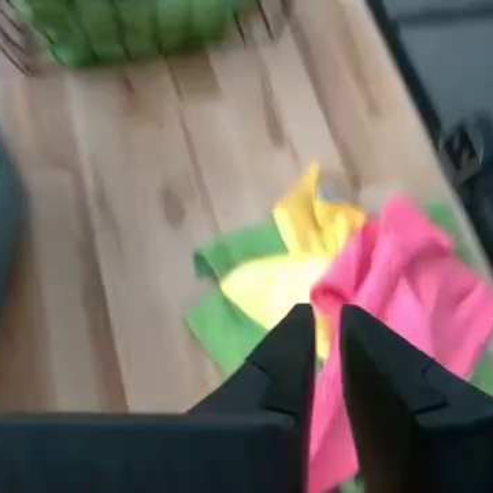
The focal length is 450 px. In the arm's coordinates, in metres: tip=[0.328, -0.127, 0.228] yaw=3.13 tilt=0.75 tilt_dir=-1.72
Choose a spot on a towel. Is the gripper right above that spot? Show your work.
Towel: pixel (399, 274)
Going straight down, the gripper lands at: (265, 397)
Error right in the picture: about 0.084 m
Error up in the picture: about 0.074 m
Picture right, in the arm's axes = (cos(yaw), sin(yaw)) = (cos(3.13), sin(3.13)) = (-1.000, 0.012)
Picture up, in the arm's axes = (-sin(yaw), cos(yaw)) = (-0.012, -1.000)
Move = error right * picture right + error up * picture up = 0.084 * (-1.000, 0.012) + 0.074 * (-0.012, -1.000) = (-0.085, -0.073) m
Goal = tip + move = (0.328, -0.127) + (-0.085, -0.073) = (0.243, -0.200) m
Length of the move = sqrt((-0.085)^2 + (-0.073)^2) = 0.112 m
Lined up (within 0.02 m)? 0.112 >= 0.02, so no
